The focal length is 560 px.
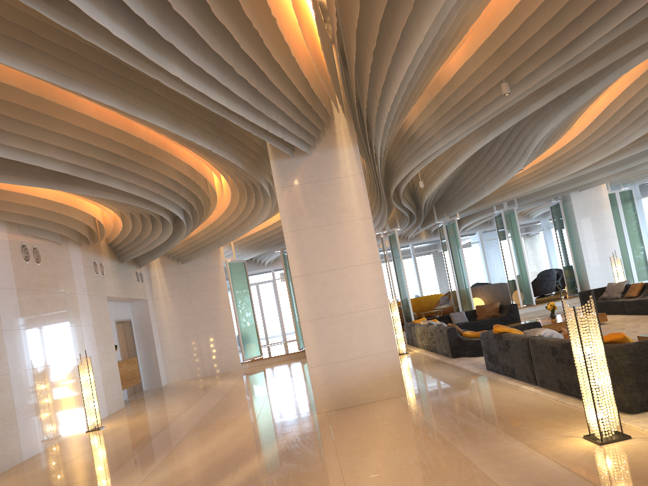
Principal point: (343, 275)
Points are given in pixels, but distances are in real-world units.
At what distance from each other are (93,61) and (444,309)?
681 inches

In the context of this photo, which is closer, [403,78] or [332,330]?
[403,78]

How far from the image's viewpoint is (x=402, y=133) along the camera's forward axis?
9.18 metres

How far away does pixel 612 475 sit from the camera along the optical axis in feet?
11.7

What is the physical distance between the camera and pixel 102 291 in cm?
1289

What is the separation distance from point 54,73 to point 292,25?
2513 millimetres

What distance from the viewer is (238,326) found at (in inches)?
683

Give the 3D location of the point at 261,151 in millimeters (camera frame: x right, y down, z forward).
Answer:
(-1210, -1832, 8301)

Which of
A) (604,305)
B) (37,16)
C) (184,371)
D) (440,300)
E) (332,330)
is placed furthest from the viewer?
(440,300)

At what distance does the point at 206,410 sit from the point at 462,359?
464 centimetres

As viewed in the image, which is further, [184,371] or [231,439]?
[184,371]

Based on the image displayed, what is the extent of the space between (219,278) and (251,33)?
41.5ft

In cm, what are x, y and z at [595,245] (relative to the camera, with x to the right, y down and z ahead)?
(811, -97, 1803)

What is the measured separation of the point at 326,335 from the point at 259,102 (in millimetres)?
3217

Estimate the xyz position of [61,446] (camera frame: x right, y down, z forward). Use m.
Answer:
(-4.49, 2.73, 8.95)

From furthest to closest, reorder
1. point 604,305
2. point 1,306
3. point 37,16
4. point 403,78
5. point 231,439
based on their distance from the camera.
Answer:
point 604,305, point 1,306, point 231,439, point 403,78, point 37,16

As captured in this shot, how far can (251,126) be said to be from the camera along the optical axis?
253 inches

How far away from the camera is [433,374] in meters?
9.03

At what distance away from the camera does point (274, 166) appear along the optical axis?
7763 mm

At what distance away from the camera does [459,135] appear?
851cm

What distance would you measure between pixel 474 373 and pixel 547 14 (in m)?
4.99

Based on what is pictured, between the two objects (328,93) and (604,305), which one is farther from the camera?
(604,305)

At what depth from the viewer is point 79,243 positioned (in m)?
11.8
